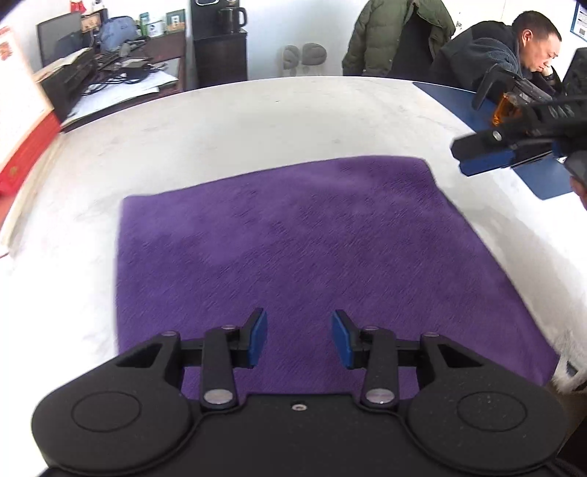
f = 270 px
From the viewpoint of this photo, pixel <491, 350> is 16.4 centimetres away.
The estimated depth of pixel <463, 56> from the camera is 59.4 centimetres.
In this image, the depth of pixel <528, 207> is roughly 28.1 centimetres.
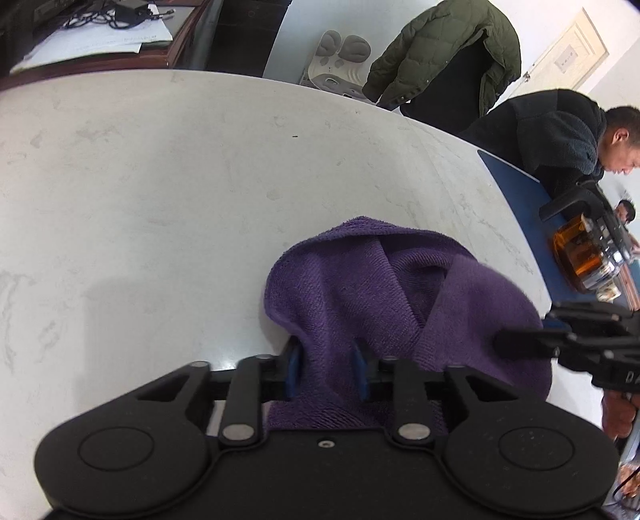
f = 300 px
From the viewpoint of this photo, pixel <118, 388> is 11.5 centimetres away.
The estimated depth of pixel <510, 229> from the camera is 33.8 centimetres.
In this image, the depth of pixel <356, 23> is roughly 125.8 centimetres.
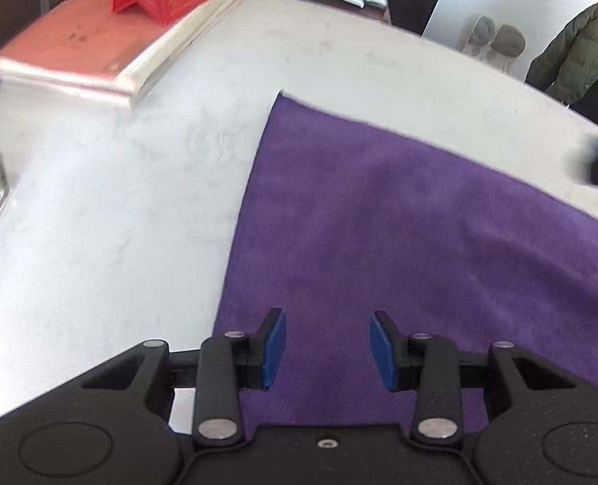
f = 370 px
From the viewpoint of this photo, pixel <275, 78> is 32.2 centimetres away.
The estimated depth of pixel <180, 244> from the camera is 21.6 centimetres.
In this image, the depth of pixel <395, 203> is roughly 26.2 centimetres.
